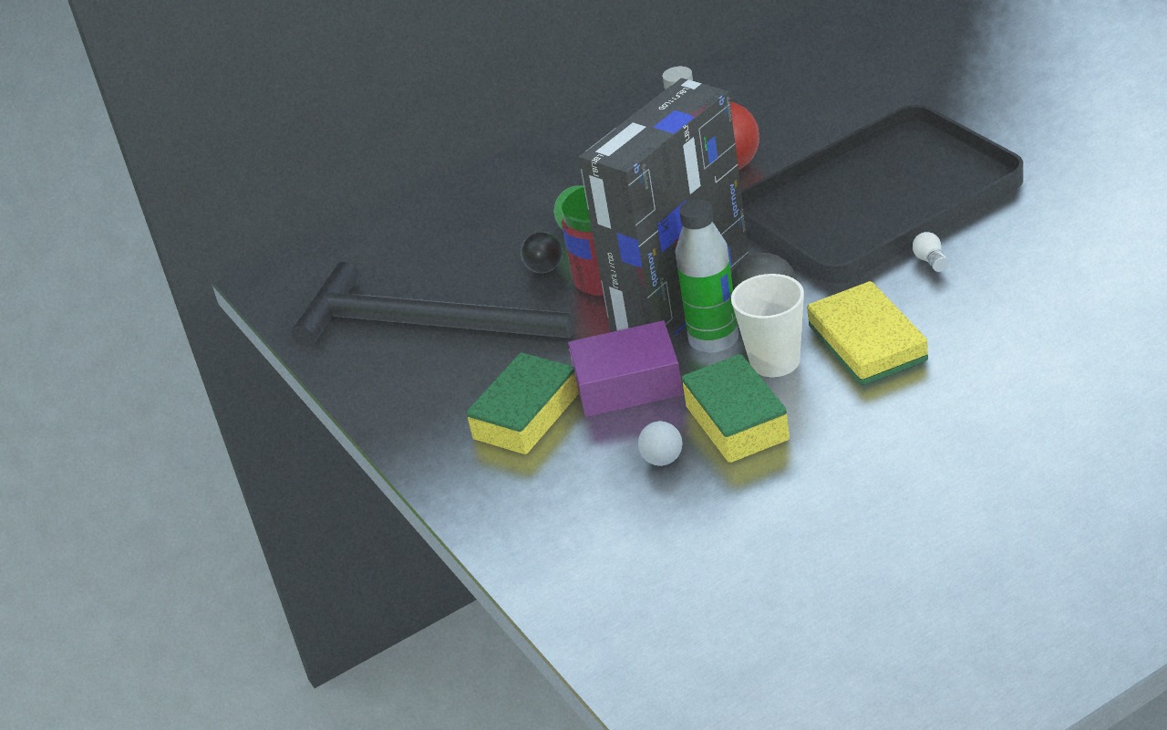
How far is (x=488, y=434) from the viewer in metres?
1.800

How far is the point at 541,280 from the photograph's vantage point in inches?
78.82

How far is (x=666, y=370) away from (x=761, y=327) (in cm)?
9.8

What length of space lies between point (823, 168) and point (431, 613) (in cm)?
97.1

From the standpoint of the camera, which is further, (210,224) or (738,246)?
(210,224)

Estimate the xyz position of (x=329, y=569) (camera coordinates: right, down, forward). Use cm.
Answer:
(-33.7, 27.2, 257.9)

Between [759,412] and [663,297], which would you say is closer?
[759,412]

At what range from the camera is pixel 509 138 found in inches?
94.44

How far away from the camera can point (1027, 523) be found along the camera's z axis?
1.623m

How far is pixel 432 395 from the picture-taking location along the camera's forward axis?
188.0cm

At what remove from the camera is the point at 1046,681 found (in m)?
1.489

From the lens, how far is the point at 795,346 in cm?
180.6

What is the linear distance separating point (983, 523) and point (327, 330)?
0.718 meters

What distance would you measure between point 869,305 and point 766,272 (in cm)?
10.3

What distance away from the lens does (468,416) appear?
179.9 centimetres

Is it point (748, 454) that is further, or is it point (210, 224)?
point (210, 224)

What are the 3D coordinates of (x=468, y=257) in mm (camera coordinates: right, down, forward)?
(-122, -113, 2055)
